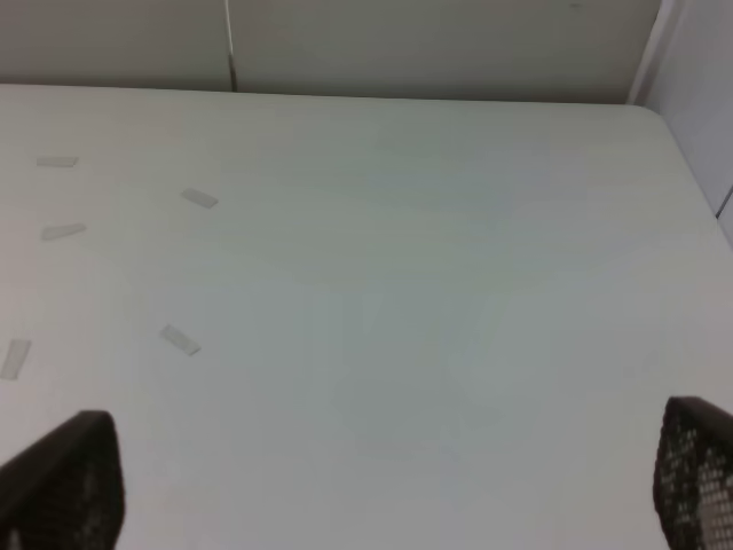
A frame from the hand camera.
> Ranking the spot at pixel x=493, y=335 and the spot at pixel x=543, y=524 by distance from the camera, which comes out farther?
the spot at pixel x=493, y=335
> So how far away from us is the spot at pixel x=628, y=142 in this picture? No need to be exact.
0.66 m
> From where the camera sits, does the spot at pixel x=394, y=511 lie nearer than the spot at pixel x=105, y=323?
yes
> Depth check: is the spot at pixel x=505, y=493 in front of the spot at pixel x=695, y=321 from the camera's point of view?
yes
